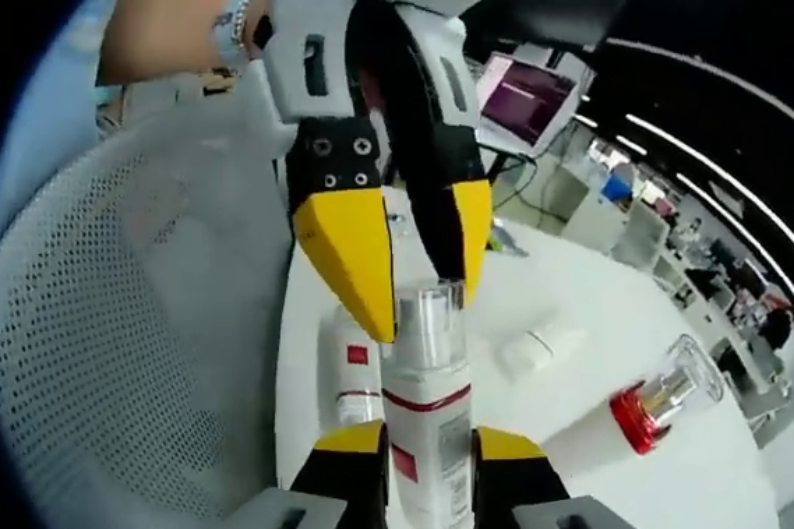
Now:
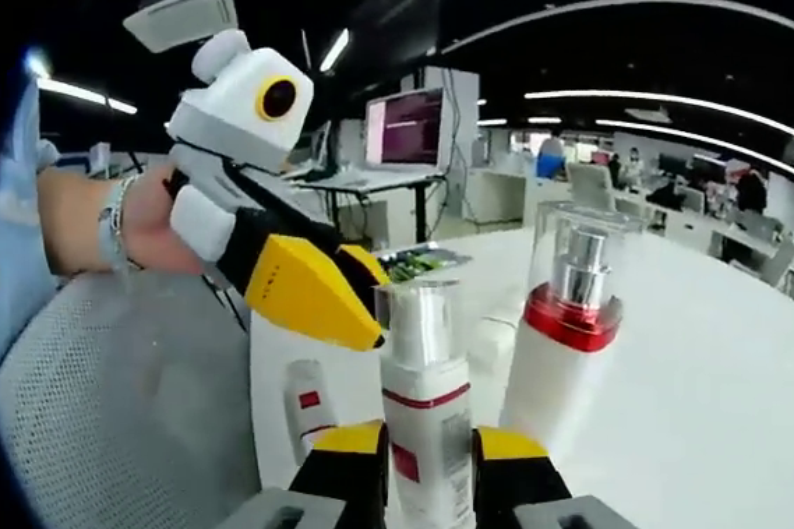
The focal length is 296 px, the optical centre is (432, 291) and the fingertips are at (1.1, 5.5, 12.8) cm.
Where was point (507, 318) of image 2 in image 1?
[547, 342]
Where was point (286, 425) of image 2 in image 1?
[316, 379]
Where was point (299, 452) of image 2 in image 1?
[330, 414]
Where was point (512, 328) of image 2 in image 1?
[550, 354]
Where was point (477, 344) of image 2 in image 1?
[517, 358]
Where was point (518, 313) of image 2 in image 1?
[556, 341]
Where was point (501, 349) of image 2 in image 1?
[535, 372]
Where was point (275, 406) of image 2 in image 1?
[307, 351]
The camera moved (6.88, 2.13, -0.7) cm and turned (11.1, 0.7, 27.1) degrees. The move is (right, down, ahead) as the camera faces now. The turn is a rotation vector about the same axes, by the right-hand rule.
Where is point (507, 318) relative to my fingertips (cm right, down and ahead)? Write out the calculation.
Match in image 1: (547, 342)
Lens distortion: too large to triangulate
Depth by eye ≈ 29.0 cm
Right of the camera ≈ 7.5 cm
Down from the camera ≈ 2.8 cm
Offset = (right, down, depth) - fingertips = (7.5, 2.8, 29.0) - (1.1, 5.5, 12.8) = (6.4, -2.7, 16.2) cm
Between the fingers? no
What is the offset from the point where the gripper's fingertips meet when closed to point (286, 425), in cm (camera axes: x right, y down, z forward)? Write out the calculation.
Match in image 1: (316, 379)
Lens distortion: too large to triangulate
Depth by eye ≈ 19.6 cm
Right of the camera ≈ -11.6 cm
Down from the camera ≈ 10.6 cm
Offset = (right, down, depth) - fingertips = (-11.6, 10.6, 19.6) - (1.1, 5.5, 12.8) = (-12.7, 5.1, 6.8) cm
Between the fingers? no
